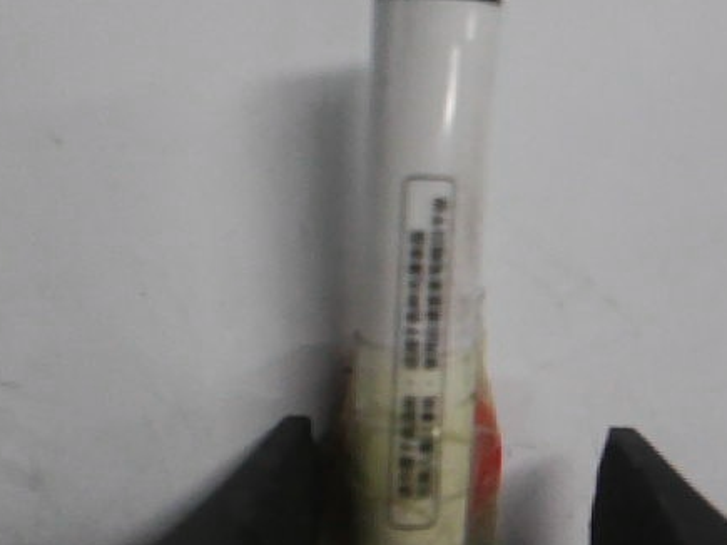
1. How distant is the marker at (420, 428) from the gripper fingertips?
2.8 centimetres
